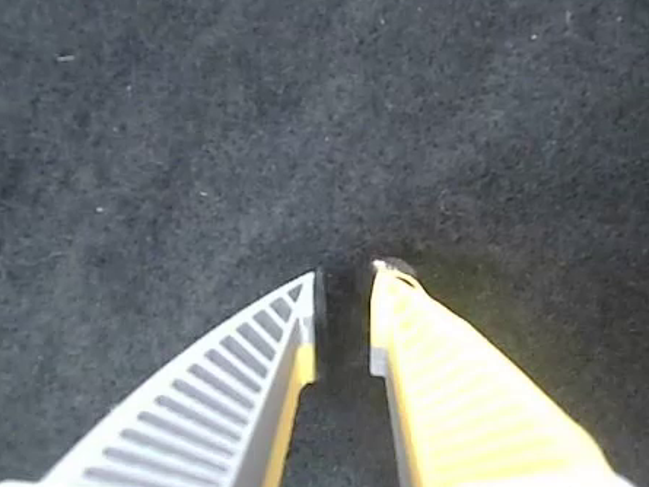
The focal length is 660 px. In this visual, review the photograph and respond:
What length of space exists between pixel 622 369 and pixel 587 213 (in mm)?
32

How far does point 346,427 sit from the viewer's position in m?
0.135

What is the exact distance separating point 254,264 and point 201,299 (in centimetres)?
1.2

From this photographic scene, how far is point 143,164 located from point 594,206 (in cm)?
8.6

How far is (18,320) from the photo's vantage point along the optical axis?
0.441ft

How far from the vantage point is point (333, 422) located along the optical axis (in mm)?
135

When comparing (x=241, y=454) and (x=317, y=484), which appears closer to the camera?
(x=241, y=454)

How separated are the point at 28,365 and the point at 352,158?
0.248 ft

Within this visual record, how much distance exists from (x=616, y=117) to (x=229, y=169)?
7.3cm

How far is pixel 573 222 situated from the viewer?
0.125m

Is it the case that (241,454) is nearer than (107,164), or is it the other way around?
(241,454)

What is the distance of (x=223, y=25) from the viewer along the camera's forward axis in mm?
121

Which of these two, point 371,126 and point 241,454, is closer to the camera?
point 241,454

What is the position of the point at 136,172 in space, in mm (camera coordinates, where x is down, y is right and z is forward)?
(-14, -36, 128)

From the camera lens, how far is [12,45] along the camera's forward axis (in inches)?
4.89

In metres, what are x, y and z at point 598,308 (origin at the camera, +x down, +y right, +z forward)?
(0.013, 0.053, 0.128)

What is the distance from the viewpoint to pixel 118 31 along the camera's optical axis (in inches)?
4.83

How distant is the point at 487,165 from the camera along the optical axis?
0.406ft

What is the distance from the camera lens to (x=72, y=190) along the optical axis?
12.9cm

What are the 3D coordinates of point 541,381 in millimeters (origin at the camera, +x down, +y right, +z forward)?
(27, 43, 131)

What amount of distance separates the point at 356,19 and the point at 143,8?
0.039 m
